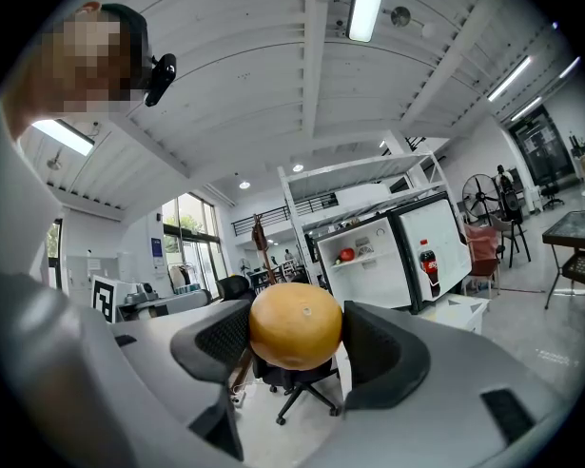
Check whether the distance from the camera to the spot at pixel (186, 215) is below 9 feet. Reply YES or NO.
NO.
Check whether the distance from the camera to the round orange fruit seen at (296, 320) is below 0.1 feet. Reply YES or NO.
NO.
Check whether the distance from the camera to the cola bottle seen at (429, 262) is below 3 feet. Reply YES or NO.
YES.
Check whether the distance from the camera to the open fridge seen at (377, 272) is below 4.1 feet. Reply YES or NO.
YES.
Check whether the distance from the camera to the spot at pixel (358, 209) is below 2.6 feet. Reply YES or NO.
NO.
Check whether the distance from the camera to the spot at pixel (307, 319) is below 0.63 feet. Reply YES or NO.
YES.
